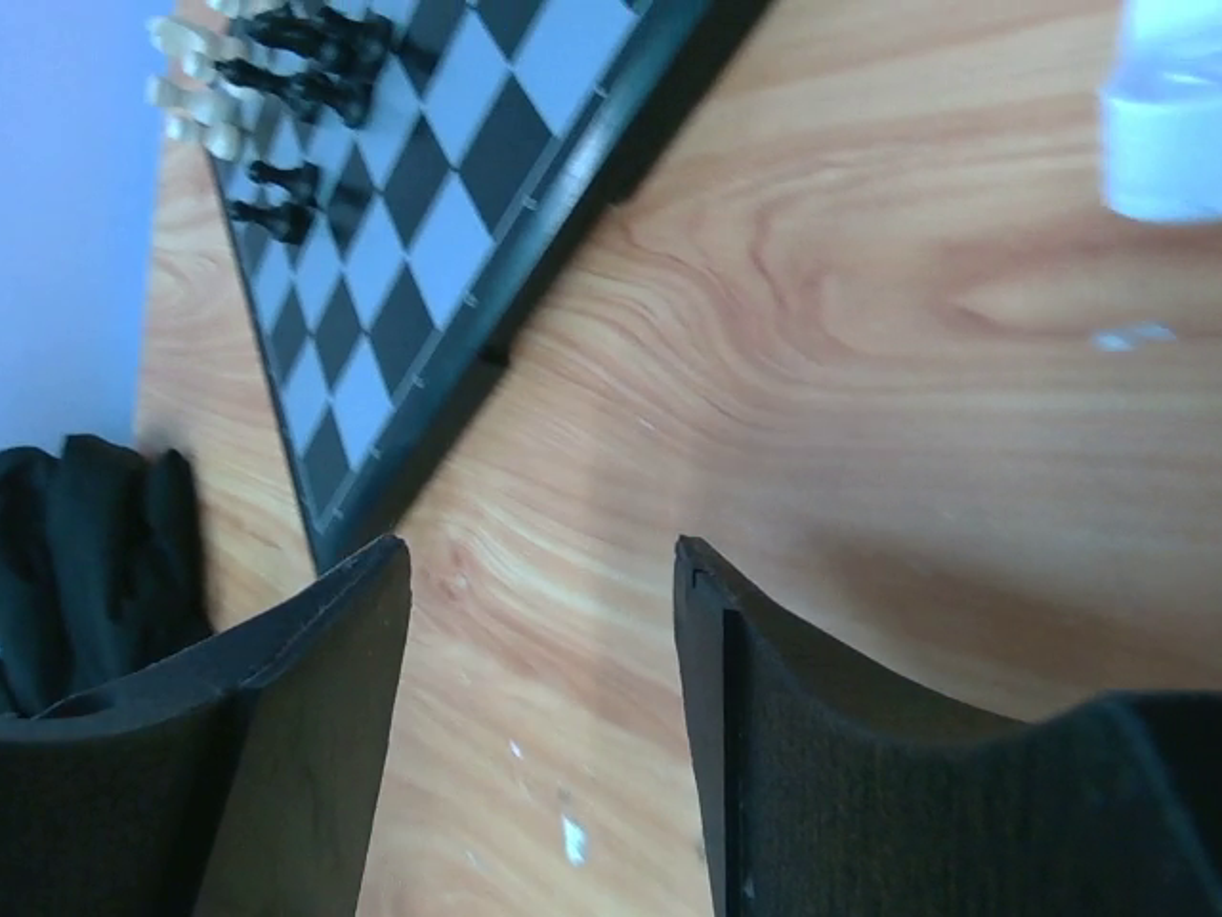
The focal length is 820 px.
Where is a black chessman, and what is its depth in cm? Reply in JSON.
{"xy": [296, 180], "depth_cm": 29.4}
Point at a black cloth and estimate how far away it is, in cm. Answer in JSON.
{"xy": [77, 545], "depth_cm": 41.0}
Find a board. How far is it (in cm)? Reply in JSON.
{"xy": [537, 94], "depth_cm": 19.8}
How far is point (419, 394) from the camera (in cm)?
23.4
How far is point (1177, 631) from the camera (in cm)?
11.0
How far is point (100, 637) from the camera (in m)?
0.40
